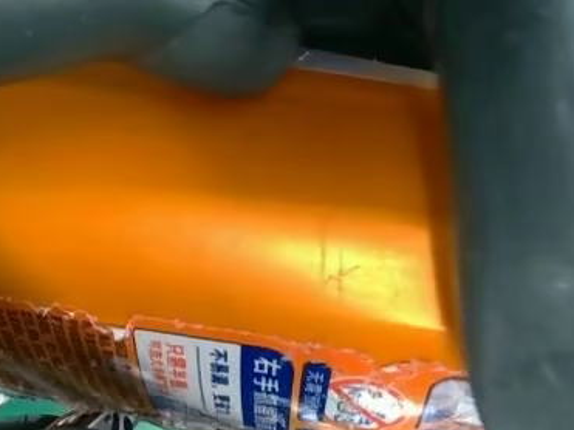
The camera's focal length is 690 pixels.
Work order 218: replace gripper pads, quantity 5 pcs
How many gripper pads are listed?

The work order lists 5 pcs.

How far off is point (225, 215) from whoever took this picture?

9 cm

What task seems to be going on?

A gripper seems to be grasping or handling an object.

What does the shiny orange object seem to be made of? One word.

Plastic

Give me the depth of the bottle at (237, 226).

9 cm

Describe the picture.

A close-up shows a shiny orange container with a ragged-edged label printed in Chinese, between dark, blurry gripper fingers.

